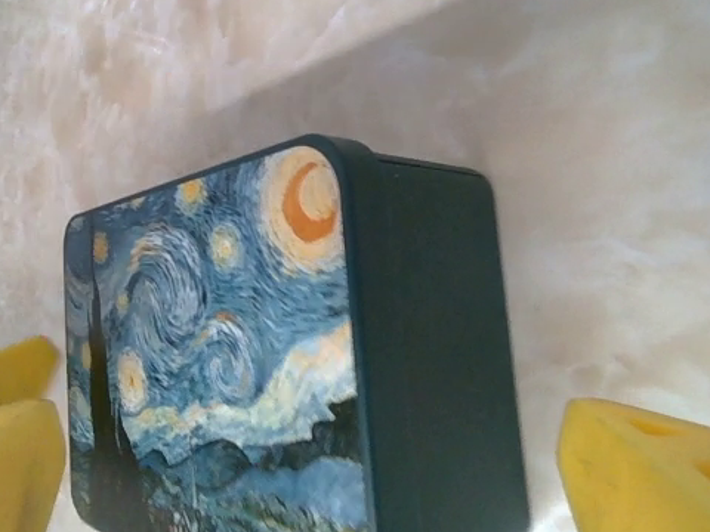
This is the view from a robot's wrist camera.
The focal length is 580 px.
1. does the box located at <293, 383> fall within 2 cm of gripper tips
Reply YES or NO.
NO
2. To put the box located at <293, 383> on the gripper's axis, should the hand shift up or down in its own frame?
down
